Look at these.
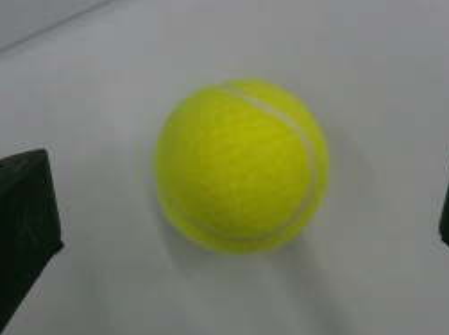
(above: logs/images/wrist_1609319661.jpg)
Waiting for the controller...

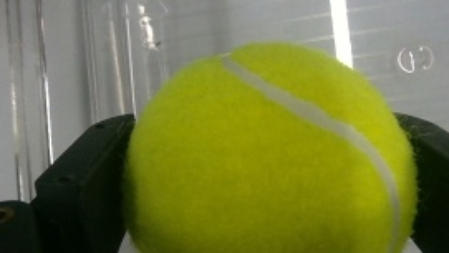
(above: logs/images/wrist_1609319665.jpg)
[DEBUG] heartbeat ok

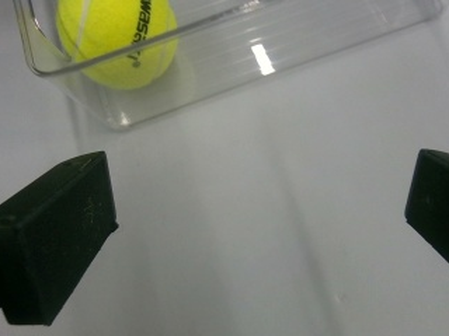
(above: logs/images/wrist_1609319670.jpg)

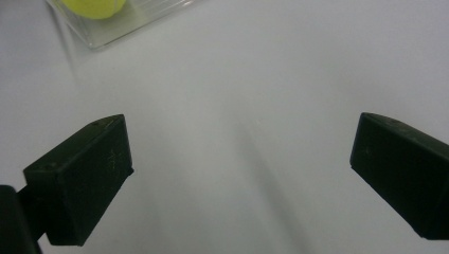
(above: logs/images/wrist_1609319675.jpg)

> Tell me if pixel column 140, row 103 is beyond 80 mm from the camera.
Yep
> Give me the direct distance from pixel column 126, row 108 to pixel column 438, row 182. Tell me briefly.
Around 209 mm, point to point.
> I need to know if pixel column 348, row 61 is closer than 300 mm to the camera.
Yep
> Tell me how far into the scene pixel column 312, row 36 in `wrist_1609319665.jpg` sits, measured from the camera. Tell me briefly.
Its depth is about 166 mm.
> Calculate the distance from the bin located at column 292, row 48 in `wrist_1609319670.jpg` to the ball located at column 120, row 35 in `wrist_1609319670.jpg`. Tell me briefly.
That's roughly 120 mm.
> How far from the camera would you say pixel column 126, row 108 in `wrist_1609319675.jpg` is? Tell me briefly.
Roughly 208 mm from the viewpoint.
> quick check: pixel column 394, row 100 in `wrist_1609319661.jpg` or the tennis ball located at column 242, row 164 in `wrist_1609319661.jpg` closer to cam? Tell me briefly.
The tennis ball located at column 242, row 164 in `wrist_1609319661.jpg` sits closer.
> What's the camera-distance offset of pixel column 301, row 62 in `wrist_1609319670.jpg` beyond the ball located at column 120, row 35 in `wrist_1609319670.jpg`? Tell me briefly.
Depth difference is 55 mm.
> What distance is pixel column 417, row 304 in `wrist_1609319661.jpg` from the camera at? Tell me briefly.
I'd estimate 172 mm.
